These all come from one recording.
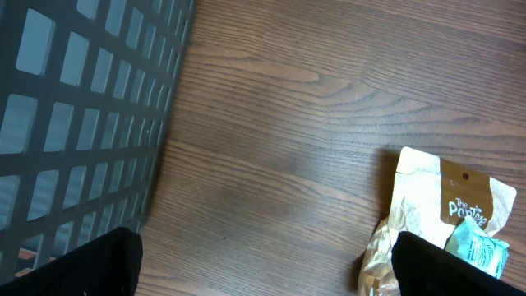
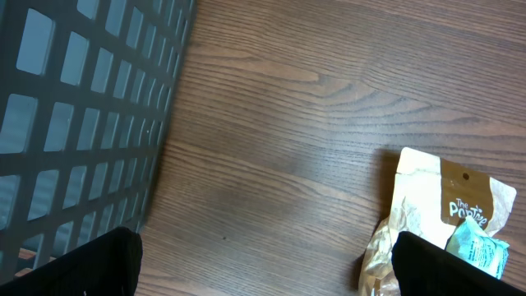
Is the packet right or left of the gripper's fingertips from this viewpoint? right
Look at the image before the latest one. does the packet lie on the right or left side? right
